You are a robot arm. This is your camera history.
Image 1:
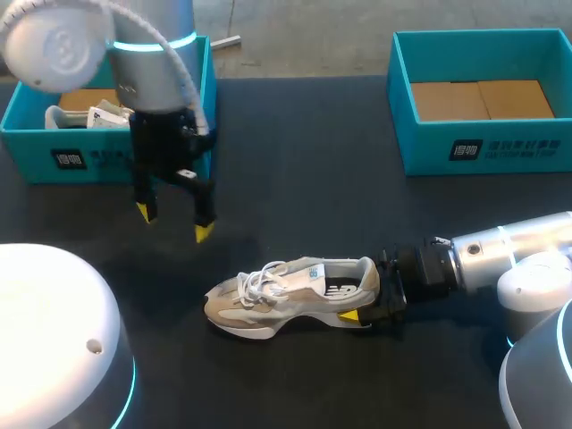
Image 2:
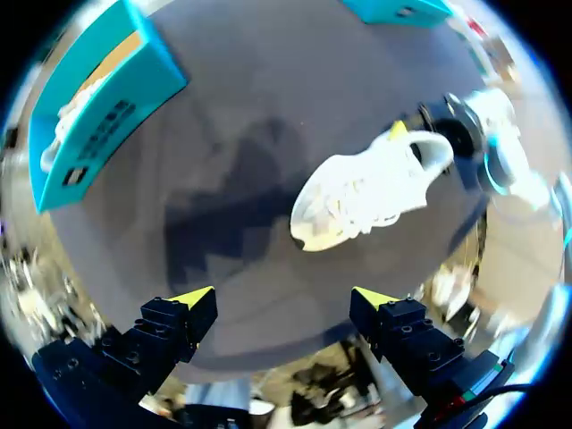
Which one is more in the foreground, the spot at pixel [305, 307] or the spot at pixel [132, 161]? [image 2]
spot at pixel [132, 161]

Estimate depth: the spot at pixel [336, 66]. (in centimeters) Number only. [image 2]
24.8

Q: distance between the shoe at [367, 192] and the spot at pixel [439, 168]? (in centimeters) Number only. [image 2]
14.4

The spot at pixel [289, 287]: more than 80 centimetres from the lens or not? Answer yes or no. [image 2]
no

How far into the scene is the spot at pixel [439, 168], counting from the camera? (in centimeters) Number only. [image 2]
21.3

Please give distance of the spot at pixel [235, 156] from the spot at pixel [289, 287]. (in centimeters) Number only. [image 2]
24.6

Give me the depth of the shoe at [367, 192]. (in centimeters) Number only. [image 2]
21.9

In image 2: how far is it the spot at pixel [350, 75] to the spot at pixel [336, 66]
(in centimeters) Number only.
3.1

